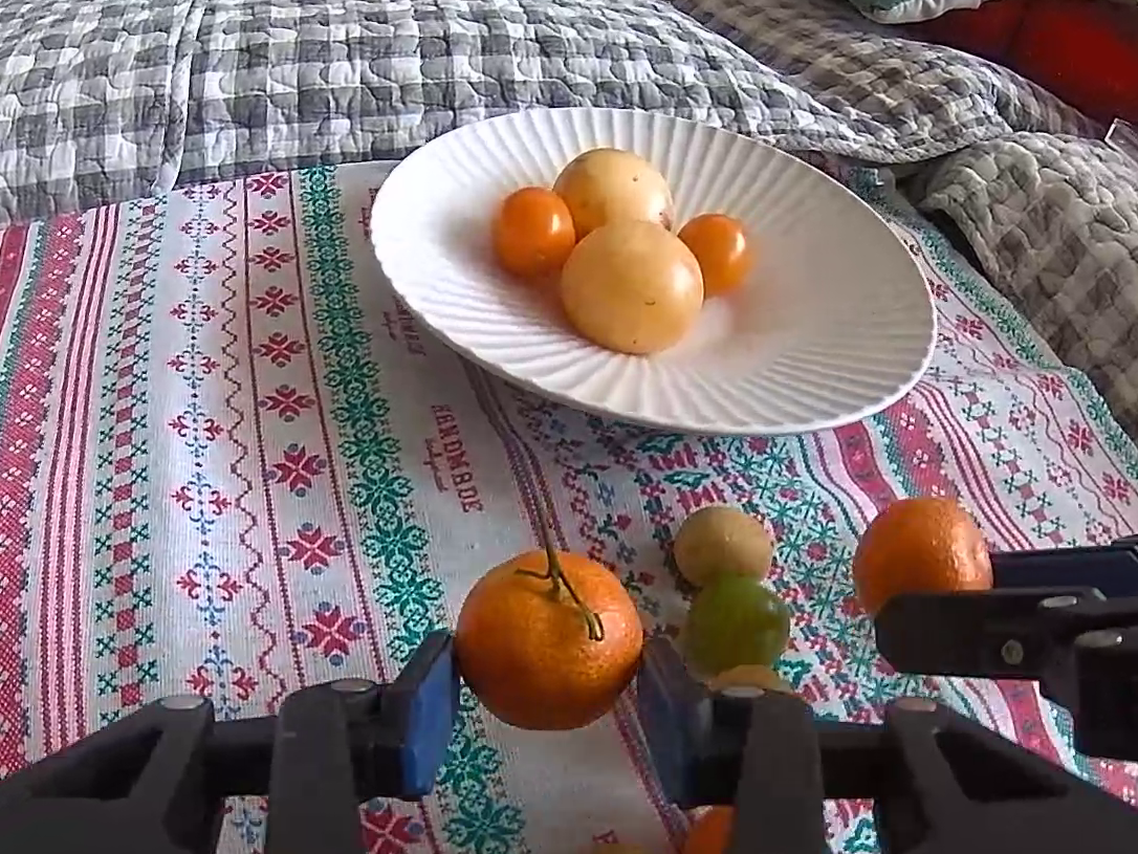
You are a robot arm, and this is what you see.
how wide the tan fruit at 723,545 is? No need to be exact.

My estimate is 3cm.

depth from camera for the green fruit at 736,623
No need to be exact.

It's roughly 20cm from the lens.

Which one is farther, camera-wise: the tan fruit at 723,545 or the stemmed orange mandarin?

The tan fruit, by depth.

